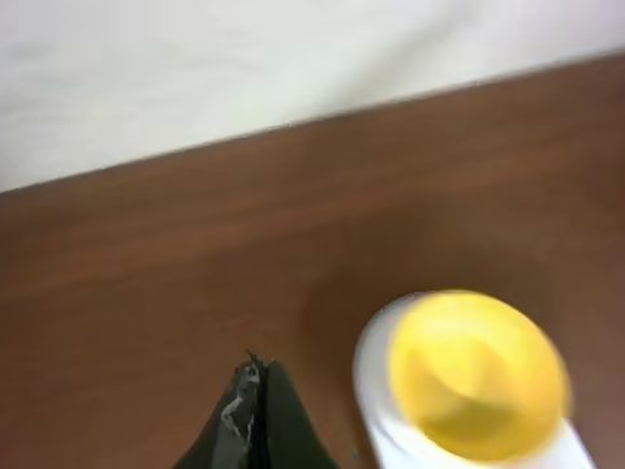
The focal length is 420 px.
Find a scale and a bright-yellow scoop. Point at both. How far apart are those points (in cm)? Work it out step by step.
Scale: pixel (393, 444), depth ≈ 33.6 cm
Bright-yellow scoop: pixel (478, 373), depth ≈ 34.1 cm
Offset across the image ≈ 9.0 cm
Depth offset = 34.1 - 33.6 = 0.5 cm
Distance = √(offset across the image² + depth offset²) = √(9.0² + 0.5²) = 9.0 cm
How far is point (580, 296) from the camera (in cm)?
40.5
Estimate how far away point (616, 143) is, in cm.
48.6
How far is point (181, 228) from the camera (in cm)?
48.1
